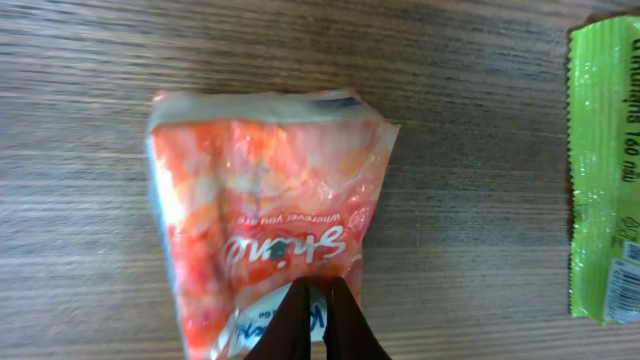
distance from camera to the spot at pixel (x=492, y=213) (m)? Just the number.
0.125
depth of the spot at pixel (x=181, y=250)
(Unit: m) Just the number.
0.078
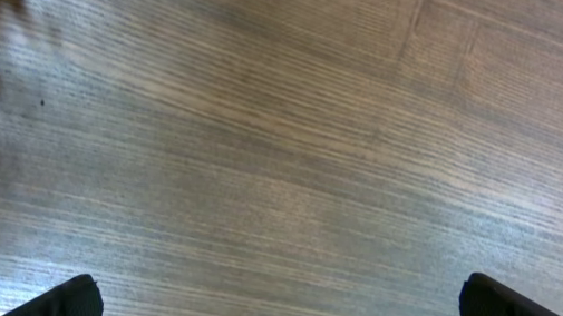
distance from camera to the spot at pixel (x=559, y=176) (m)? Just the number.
0.220
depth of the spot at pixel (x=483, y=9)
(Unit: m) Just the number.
0.205
